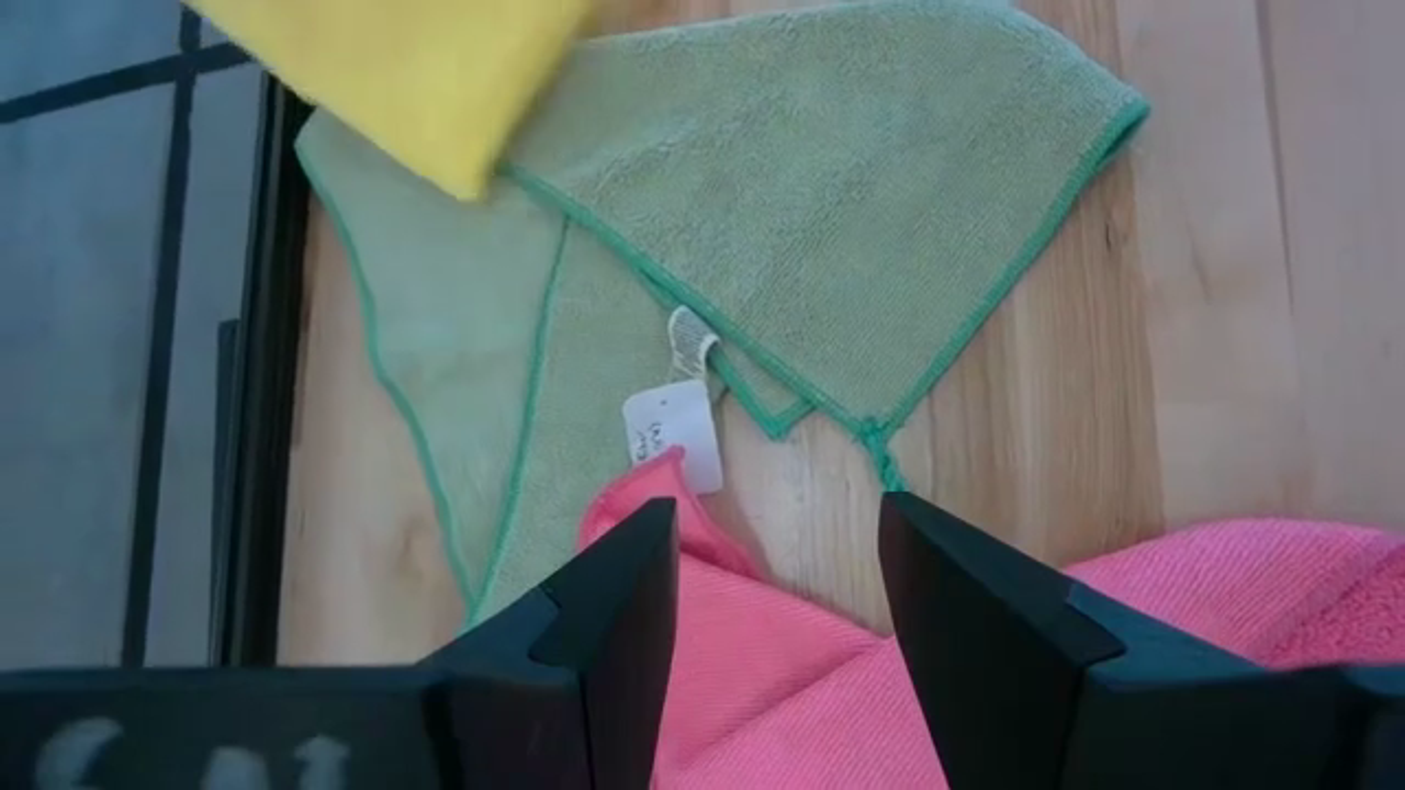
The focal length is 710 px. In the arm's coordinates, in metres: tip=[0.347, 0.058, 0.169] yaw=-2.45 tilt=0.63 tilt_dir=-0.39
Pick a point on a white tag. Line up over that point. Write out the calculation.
White tag: pixel (666, 409)
Where the gripper would land: (886, 540)
Error right in the picture ≈ -0.084 m
Error up in the picture ≈ 0.052 m
Picture right, in the arm's axes = (cos(yaw), sin(yaw)) = (cos(-2.45), sin(-2.45)) = (-0.770, -0.638)
Picture up, in the arm's axes = (-sin(yaw), cos(yaw)) = (0.638, -0.770)
Move = error right · picture right + error up · picture up = -0.084 · (-0.770, -0.638) + 0.052 · (0.638, -0.770) = (0.098, 0.014) m
New position = tip + move = (0.347, 0.058) + (0.098, 0.014) = (0.445, 0.072) m
Distance to move = √(0.098² + 0.014²) = 0.099 m
Already lined up (within 0.02 m)? 0.099 ≥ 0.02, so no
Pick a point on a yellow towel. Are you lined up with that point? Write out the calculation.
Yellow towel: pixel (426, 69)
Where the gripper would land: (886, 540)
Error right in the picture ≈ -0.161 m
Error up in the picture ≈ 0.182 m
Picture right, in the arm's axes = (cos(yaw), sin(yaw)) = (cos(-2.45), sin(-2.45)) = (-0.770, -0.638)
Picture up, in the arm's axes = (-sin(yaw), cos(yaw)) = (0.638, -0.770)
Move = error right · picture right + error up · picture up = -0.161 · (-0.770, -0.638) + 0.182 · (0.638, -0.770) = (0.240, -0.037) m
New position = tip + move = (0.347, 0.058) + (0.240, -0.037) = (0.587, 0.021) m
Distance to move = √(0.240² + (-0.037)²) = 0.243 m
Lined up (within 0.02 m)? 0.243 ≥ 0.02, so no
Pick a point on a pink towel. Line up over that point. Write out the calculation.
Pink towel: pixel (793, 714)
Where the gripper would land: (886, 540)
Error right in the picture ≈ -0.038 m
Error up in the picture ≈ -0.066 m
Picture right, in the arm's axes = (cos(yaw), sin(yaw)) = (cos(-2.45), sin(-2.45)) = (-0.770, -0.638)
Picture up, in the arm's axes = (-sin(yaw), cos(yaw)) = (0.638, -0.770)
Move = error right · picture right + error up · picture up = -0.038 · (-0.770, -0.638) + (-0.066) · (0.638, -0.770) = (-0.013, 0.075) m
New position = tip + move = (0.347, 0.058) + (-0.013, 0.075) = (0.334, 0.133) m
Distance to move = √((-0.013)² + 0.075²) = 0.076 m
Already lined up (within 0.02 m)? 0.076 ≥ 0.02, so no
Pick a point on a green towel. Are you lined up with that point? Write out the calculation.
Green towel: pixel (806, 172)
Where the gripper would land: (886, 540)
Error right in the picture ≈ -0.023 m
Error up in the picture ≈ 0.149 m
Picture right, in the arm's axes = (cos(yaw), sin(yaw)) = (cos(-2.45), sin(-2.45)) = (-0.770, -0.638)
Picture up, in the arm's axes = (-sin(yaw), cos(yaw)) = (0.638, -0.770)
Move = error right · picture right + error up · picture up = -0.023 · (-0.770, -0.638) + 0.149 · (0.638, -0.770) = (0.113, -0.100) m
New position = tip + move = (0.347, 0.058) + (0.113, -0.100) = (0.460, -0.042) m
Distance to move = √(0.113² + (-0.100)²) = 0.151 m
Lined up (within 0.02 m)? 0.151 ≥ 0.02, so no
